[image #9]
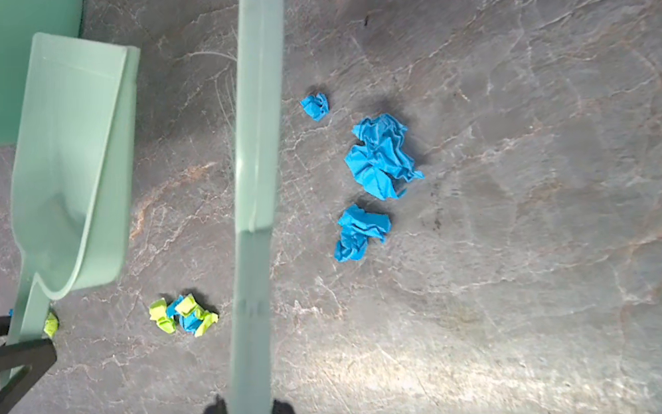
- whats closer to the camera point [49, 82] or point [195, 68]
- Point [49, 82]
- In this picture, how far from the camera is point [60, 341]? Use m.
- 0.459 meters
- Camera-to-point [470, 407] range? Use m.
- 0.273 meters
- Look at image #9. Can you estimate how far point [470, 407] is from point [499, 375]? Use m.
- 0.025 meters
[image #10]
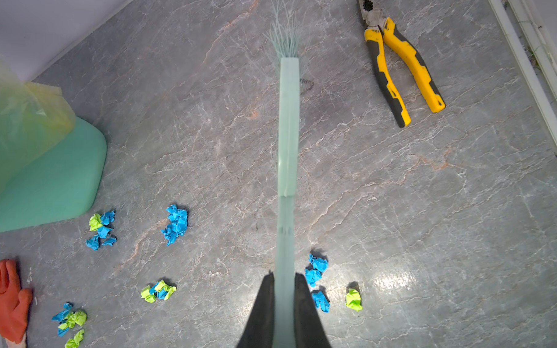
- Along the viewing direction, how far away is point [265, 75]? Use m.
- 0.312 meters
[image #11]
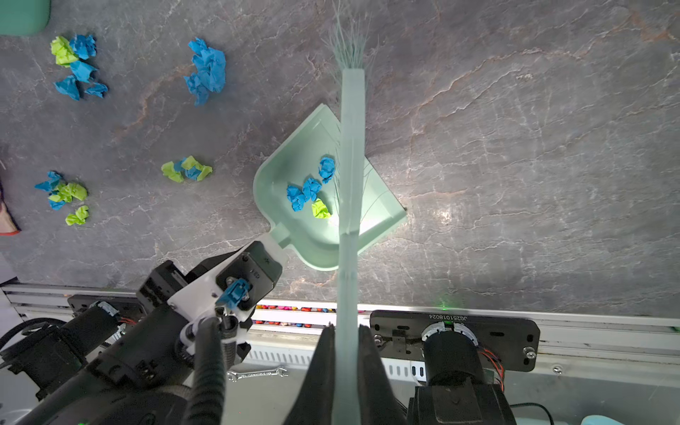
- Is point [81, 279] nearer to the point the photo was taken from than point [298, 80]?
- No
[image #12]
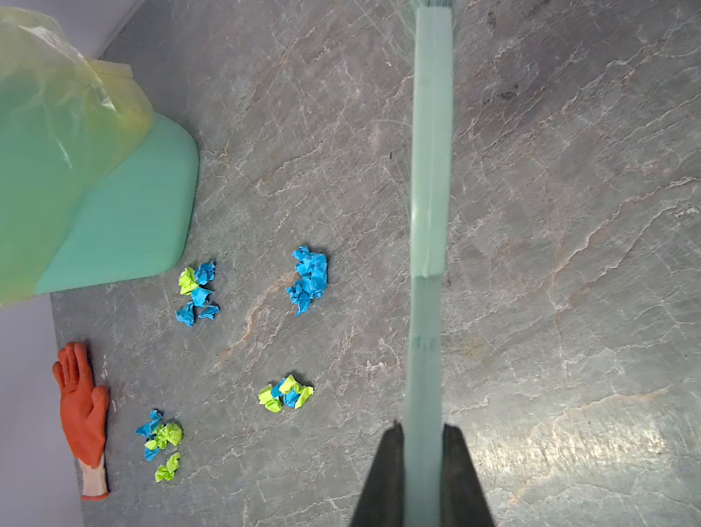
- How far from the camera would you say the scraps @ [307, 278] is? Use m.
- 0.393 meters
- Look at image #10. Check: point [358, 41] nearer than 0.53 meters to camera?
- Yes
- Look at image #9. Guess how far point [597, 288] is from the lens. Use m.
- 0.238 meters
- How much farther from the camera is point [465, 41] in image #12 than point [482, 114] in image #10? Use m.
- 0.056 meters
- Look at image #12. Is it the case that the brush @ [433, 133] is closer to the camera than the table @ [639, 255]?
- Yes
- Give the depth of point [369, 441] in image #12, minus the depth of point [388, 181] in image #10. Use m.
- 0.114 meters
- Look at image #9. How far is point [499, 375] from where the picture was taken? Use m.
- 0.263 meters
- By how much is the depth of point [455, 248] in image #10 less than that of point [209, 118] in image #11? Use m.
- 0.049 meters
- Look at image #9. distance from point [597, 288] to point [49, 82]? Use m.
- 0.314 meters
